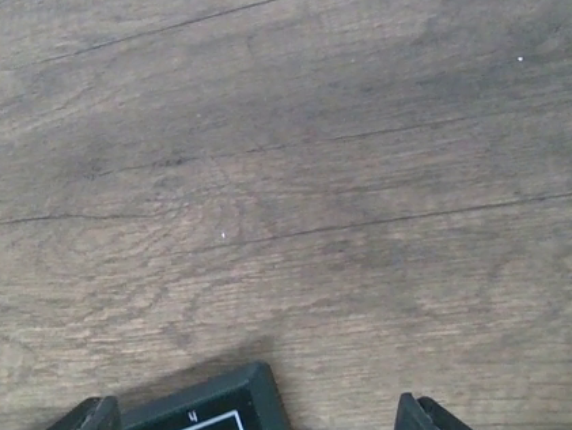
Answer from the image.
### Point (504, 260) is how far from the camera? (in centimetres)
20.7 cm

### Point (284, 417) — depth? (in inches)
7.6 in

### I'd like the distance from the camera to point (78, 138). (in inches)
10.2 in

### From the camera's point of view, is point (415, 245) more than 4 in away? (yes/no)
Yes

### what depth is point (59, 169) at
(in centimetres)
25.5 cm

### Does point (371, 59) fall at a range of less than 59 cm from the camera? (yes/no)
Yes

